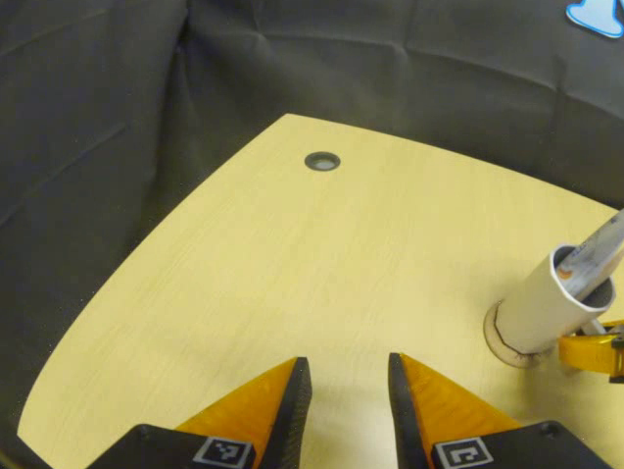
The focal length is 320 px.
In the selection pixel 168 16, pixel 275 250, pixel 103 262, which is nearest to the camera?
pixel 275 250

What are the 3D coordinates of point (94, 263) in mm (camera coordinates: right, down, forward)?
(-642, 100, 757)

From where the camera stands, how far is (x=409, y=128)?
2.116 ft

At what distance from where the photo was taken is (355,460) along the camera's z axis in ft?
0.744

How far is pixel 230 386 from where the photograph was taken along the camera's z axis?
11.21 inches

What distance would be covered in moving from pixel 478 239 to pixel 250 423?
42.9 cm

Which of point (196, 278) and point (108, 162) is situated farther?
point (108, 162)

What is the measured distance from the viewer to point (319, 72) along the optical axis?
2.089ft

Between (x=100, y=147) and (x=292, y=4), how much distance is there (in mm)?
600

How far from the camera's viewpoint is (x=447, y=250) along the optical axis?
40.6 centimetres

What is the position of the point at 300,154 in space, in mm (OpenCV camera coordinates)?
(-24, -169, 568)

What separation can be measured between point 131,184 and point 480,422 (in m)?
0.960

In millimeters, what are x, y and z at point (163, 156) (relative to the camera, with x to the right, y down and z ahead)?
(-474, -270, 881)

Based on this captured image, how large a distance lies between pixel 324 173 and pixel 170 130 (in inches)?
24.55

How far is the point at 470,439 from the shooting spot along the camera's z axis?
0.215 ft

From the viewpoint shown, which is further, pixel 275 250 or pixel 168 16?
pixel 168 16

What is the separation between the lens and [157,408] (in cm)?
25.7

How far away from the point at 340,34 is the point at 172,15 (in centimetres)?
47.4

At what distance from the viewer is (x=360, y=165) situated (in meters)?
0.544

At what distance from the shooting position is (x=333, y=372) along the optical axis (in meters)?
0.298

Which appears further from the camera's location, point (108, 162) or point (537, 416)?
point (108, 162)

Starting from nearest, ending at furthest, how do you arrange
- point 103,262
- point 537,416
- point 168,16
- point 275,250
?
point 537,416, point 275,250, point 168,16, point 103,262

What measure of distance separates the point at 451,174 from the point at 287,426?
1.820 feet
